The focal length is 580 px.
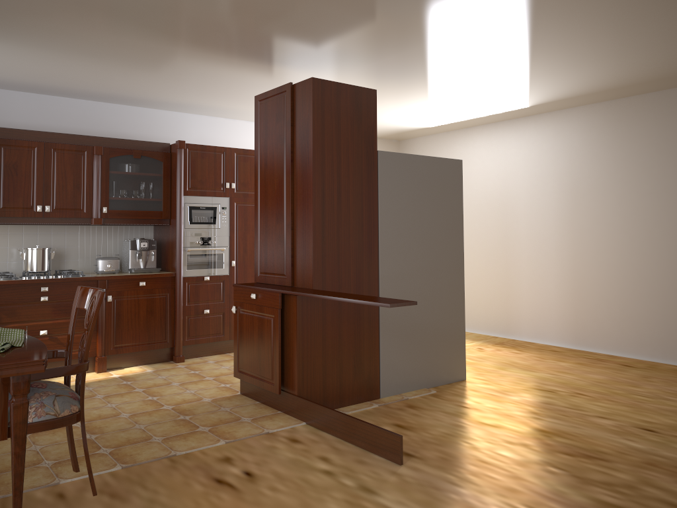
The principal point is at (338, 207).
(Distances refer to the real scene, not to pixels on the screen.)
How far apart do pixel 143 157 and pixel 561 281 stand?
4.34 metres

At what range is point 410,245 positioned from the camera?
434 centimetres

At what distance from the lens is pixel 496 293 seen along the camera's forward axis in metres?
6.70

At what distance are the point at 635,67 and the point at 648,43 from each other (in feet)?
1.92

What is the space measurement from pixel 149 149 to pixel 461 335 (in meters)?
3.25

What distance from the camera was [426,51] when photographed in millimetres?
4155

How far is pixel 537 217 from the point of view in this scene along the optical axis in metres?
6.30

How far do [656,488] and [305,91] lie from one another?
293cm

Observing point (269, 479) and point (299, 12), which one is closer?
point (269, 479)

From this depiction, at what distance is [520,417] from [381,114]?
11.6 feet

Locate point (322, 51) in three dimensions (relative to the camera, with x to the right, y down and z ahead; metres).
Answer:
(-0.11, -1.10, 4.14)

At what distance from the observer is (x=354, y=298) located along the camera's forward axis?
3189mm

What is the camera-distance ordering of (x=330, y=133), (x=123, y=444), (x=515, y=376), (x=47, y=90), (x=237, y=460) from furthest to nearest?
(x=47, y=90) > (x=515, y=376) > (x=330, y=133) > (x=123, y=444) > (x=237, y=460)

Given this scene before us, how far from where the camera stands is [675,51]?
13.8 feet

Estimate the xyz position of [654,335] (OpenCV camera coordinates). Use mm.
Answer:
(2874, 1161, 5310)

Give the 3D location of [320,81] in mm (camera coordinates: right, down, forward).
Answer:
(-117, -836, 3896)

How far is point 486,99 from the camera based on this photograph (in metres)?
5.62

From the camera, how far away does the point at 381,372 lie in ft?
13.5

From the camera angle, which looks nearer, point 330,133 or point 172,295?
point 330,133

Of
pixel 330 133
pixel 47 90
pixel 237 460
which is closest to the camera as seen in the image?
pixel 237 460

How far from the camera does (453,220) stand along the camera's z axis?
15.2 ft

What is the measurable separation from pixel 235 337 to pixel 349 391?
911 mm

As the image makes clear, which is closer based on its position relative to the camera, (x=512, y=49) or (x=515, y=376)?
(x=512, y=49)
